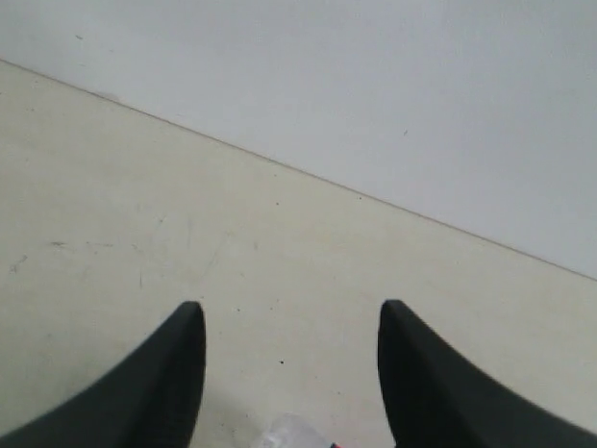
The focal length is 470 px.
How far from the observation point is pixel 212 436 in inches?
12.28

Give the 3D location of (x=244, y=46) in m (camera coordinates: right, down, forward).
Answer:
(-0.030, -0.099, 0.262)

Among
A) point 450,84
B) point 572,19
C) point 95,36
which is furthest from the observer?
point 95,36

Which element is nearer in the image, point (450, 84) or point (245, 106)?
point (450, 84)

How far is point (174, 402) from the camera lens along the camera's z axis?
3.52 inches

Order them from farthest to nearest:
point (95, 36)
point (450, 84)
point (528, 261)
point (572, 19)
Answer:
point (528, 261) → point (95, 36) → point (450, 84) → point (572, 19)

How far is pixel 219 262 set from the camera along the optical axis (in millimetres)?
347

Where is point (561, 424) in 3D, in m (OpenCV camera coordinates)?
(0.037, 0.028, 0.069)

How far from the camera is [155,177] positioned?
1.162 ft

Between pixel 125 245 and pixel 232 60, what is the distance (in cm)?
15.0

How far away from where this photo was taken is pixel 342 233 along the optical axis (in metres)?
0.380

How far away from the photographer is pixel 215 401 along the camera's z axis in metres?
0.318

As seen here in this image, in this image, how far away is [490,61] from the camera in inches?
8.80

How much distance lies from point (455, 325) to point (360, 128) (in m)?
0.181

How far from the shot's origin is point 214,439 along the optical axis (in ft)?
1.022

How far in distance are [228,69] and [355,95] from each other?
0.257 feet

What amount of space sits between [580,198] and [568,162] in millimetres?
45

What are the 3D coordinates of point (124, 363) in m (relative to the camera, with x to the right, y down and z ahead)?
(-0.032, 0.025, 0.088)

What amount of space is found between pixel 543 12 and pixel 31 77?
13.38 inches

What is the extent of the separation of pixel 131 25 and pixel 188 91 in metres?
0.059

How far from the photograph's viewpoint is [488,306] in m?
0.393

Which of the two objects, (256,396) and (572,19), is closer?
(572,19)

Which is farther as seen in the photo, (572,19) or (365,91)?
(365,91)
